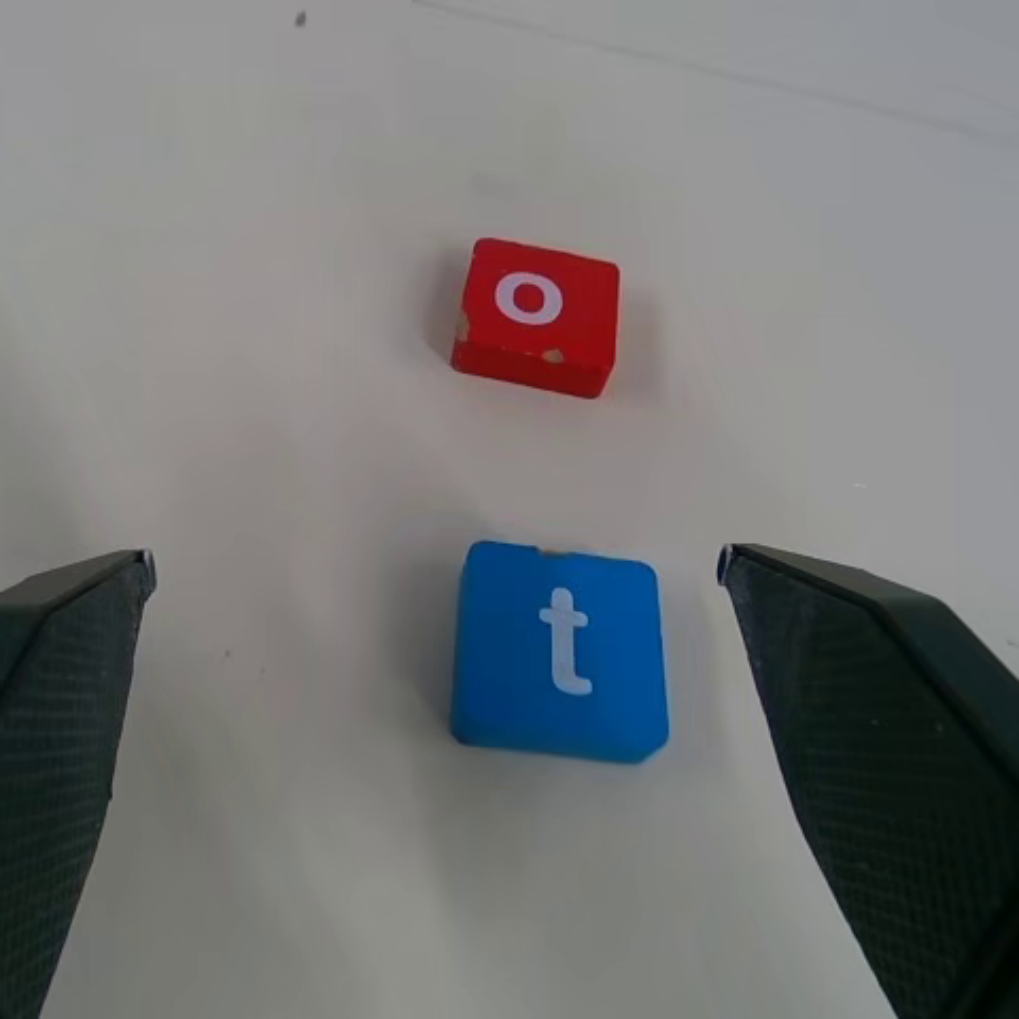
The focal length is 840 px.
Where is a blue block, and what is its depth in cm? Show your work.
Pixel: (561, 674)
Edge pixels: (456, 640), (663, 664)
Size in the image = √((663 − 456)² + (664 − 640)²) = 208 px
Physical size ≈ 3.1 cm
Depth = focal length × physical size ÷ size in the image = 840 × 3.1 ÷ 208 = 12.5 cm
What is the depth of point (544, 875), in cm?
11.5
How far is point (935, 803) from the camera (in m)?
0.07
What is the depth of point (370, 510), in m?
0.15
